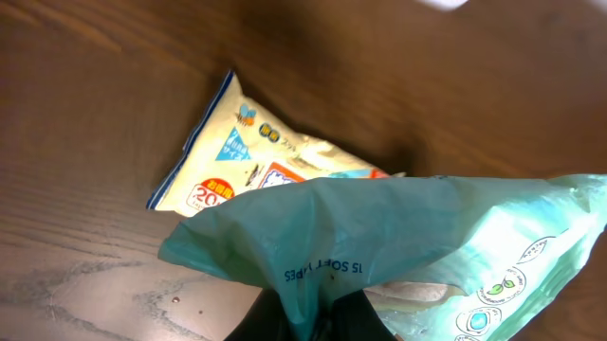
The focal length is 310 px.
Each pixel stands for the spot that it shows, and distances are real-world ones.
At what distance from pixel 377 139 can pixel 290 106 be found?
112mm

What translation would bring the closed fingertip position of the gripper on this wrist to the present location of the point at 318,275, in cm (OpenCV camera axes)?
(0.4, -1.0, -2.4)

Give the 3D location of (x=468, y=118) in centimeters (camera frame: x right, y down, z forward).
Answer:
(22.0, -7.1, 41.6)

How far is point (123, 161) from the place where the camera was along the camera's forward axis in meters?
0.270

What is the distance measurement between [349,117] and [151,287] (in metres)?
0.263

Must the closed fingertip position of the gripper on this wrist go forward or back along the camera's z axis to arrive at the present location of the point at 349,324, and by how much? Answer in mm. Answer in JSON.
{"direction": "back", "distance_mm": 36}

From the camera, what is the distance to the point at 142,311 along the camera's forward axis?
276 mm

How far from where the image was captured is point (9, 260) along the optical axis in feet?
0.794

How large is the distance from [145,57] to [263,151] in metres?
0.137

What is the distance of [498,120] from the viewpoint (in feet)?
1.433

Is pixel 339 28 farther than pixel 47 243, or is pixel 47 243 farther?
pixel 339 28

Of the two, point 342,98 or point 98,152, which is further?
point 342,98

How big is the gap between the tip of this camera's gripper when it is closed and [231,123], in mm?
191

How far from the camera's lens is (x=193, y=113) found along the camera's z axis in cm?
29.1

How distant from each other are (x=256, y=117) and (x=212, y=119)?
0.119 feet

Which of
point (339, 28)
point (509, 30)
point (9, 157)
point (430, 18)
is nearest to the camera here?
point (9, 157)

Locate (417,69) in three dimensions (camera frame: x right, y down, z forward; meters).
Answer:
(0.141, -0.127, 0.385)

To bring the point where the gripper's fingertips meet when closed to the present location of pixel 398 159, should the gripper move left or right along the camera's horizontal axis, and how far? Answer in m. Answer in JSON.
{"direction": "right", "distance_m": 0.114}

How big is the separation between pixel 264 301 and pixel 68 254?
269 mm

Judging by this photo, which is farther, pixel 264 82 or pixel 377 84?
pixel 377 84

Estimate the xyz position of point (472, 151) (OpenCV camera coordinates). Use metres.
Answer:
(0.228, -0.027, 0.419)

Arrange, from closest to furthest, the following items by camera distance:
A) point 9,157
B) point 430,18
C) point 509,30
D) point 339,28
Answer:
1. point 9,157
2. point 339,28
3. point 430,18
4. point 509,30

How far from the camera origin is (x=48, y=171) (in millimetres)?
251

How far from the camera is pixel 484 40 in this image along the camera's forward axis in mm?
426

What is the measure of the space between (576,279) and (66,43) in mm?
747

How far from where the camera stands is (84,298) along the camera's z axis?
0.260 m

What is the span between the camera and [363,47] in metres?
0.356
